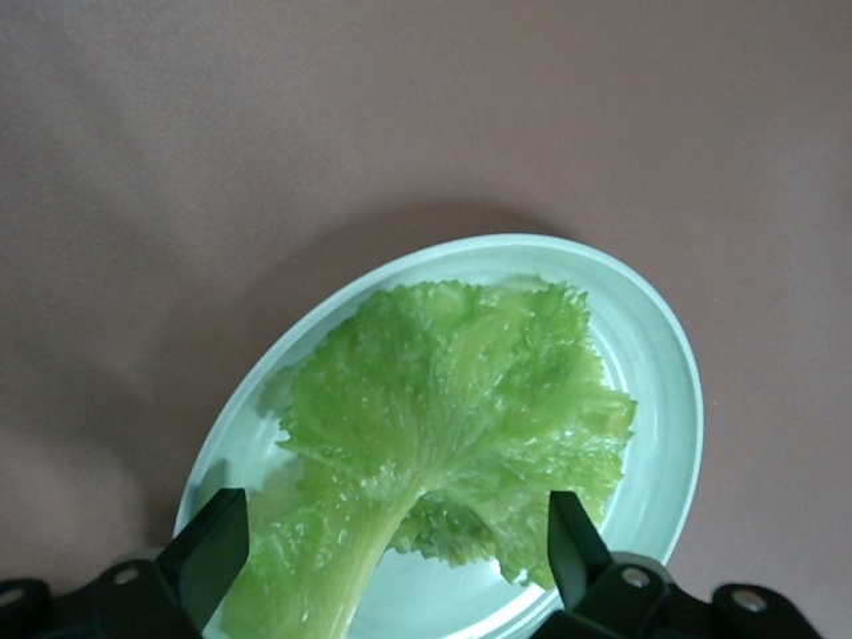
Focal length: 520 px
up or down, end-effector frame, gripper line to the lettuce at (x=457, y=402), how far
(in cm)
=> Up by 3.9 centimetres
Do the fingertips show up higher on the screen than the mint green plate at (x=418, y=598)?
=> Yes
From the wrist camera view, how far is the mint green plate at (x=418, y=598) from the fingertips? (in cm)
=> About 5.5 centimetres
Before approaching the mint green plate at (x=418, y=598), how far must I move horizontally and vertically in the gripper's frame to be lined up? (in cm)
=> Right by 0.6 centimetres, then down by 4.6 centimetres
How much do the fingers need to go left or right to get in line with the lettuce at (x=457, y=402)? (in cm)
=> Right by 1.9 centimetres
